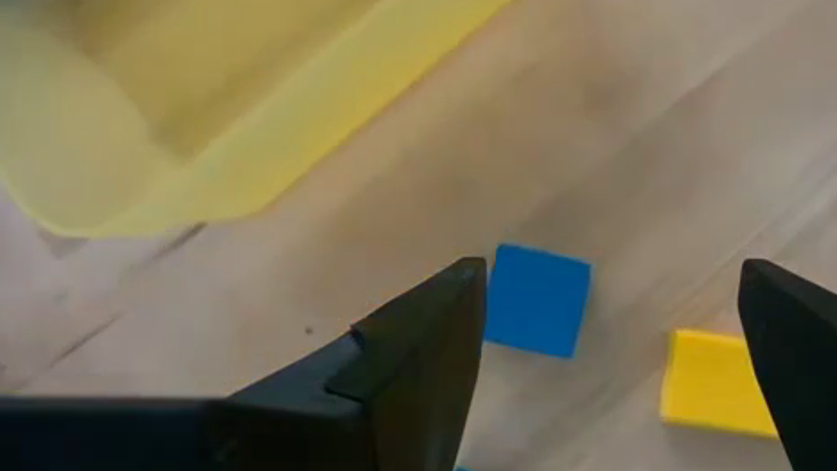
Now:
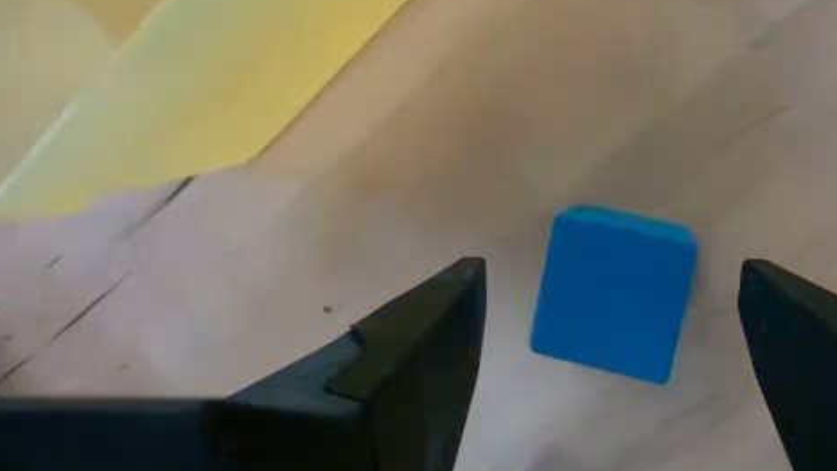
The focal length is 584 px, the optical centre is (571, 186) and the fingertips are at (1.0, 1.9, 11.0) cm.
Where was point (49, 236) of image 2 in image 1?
[59, 276]
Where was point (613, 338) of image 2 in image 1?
[534, 332]
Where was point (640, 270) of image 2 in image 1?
[552, 283]
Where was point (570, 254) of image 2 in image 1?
[506, 273]
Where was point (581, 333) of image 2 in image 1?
[510, 329]
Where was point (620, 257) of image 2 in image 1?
[538, 275]
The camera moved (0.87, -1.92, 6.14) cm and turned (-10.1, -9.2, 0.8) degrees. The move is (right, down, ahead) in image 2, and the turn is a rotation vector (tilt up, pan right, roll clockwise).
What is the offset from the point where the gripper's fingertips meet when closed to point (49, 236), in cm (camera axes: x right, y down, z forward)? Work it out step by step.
In image 1: (59, 276)
Lens distortion: small
Without the rotation = (59, 276) rotated by (10.1, 9.2, -0.8) degrees = (210, 174)
Disparity in x = 210 - 49 = 161 px
Pixels from centre = 210 - 571 = -361 px
Depth = (focal length × move right - pixels from centre × move ahead) / disparity = (584 × 0.87 - (-361) × 6.14) / 161 = (508.08 - (-2216.54)) / 161 = 2724.62 / 161 = 16.9 cm
Right of the camera ≈ -15.3 cm
Down from the camera ≈ 1.5 cm
Offset = (right, down, depth) - fingertips = (-15.3, 1.5, 16.9) - (1.0, 1.9, 11.0) = (-16.3, -0.4, 5.9) cm
Would the fingertips close on that exact spot? no
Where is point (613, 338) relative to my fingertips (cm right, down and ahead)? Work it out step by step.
In image 1: (534, 332)
Lens distortion: small
Without the rotation = (534, 332) rotated by (10.1, 9.2, -0.8) degrees = (629, 226)
Disparity in y = 226 - 338 = -112 px
Pixels from centre = 226 - 186 = 40 px
Depth = (focal length × move down - pixels from centre × move ahead) / disparity = (584 × (-1.92) - 40 × 6.14) / (-112) = (-1121.28 - 245.6) / (-112) = -1366.88 / (-112) = 12.2 cm
Right of the camera = (x - centre x) × depth / focal length = (613 - 571) × 12.2 / 584 = 0.9 cm
Down from the camera = (y - centre y) × depth / focal length = (338 - 186) × 12.2 / 584 = 3.2 cm
Offset = (right, down, depth) - fingertips = (0.9, 3.2, 12.2) - (1.0, 1.9, 11.0) = (-0.1, 1.3, 1.2) cm
Would the fingertips close on that exact spot? maybe
